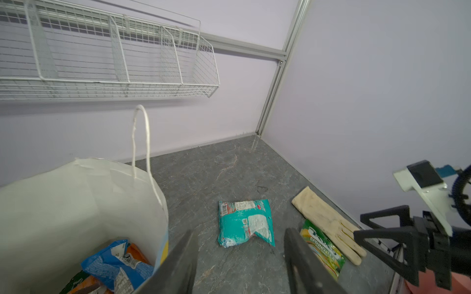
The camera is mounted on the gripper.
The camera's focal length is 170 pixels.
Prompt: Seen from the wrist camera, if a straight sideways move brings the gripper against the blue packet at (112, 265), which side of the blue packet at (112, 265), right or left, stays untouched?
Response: left

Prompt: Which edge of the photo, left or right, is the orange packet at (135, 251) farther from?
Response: right

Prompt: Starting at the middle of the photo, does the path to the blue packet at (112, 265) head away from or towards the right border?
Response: away from

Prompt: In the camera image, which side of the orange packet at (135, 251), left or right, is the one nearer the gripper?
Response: right

